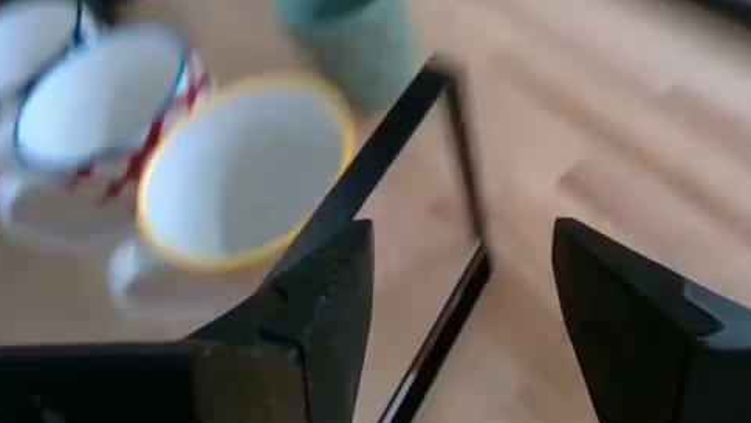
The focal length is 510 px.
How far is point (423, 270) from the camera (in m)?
0.263
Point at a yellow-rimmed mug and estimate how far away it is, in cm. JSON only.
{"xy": [248, 161], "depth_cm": 19.2}
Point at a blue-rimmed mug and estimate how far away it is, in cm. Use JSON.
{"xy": [68, 146], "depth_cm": 21.6}
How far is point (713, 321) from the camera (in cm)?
6.4
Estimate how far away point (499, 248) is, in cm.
31.0
